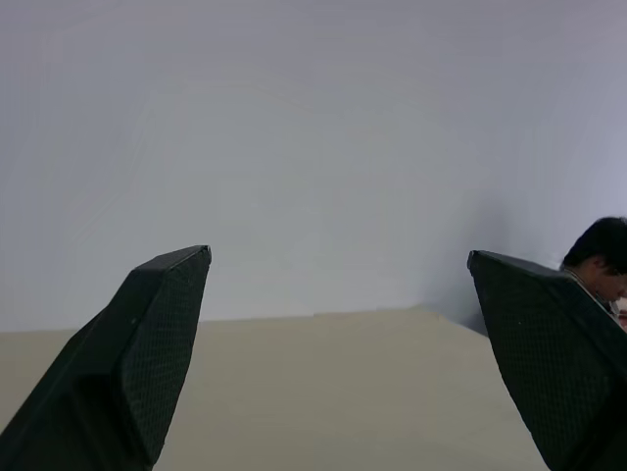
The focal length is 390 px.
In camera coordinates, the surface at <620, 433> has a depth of 5.7 cm.
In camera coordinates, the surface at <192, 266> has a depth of 8.8 cm.
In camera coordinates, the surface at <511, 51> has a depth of 79.5 cm.
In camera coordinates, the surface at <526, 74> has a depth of 81.0 cm.
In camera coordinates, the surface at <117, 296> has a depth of 6.8 cm.
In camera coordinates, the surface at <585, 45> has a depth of 82.8 cm.
